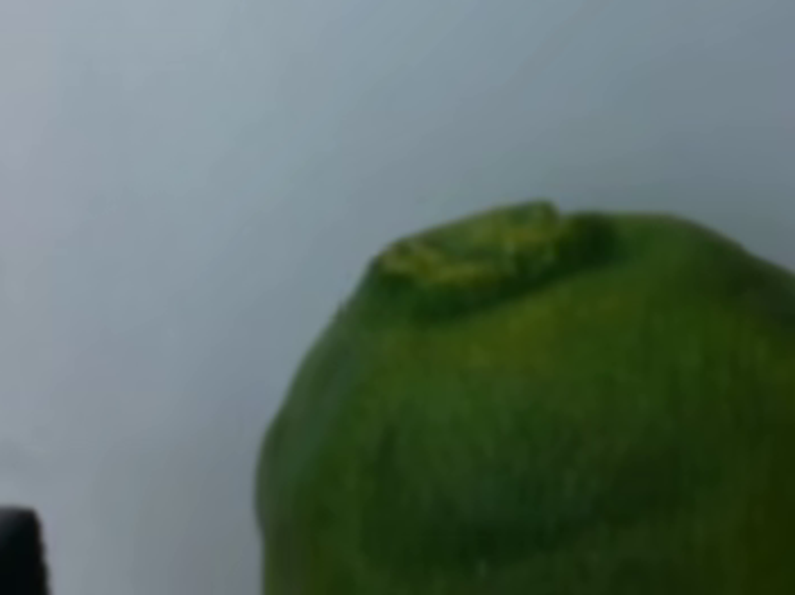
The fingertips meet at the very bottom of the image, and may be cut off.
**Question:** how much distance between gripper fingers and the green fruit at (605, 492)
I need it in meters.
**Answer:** 0.011 m.

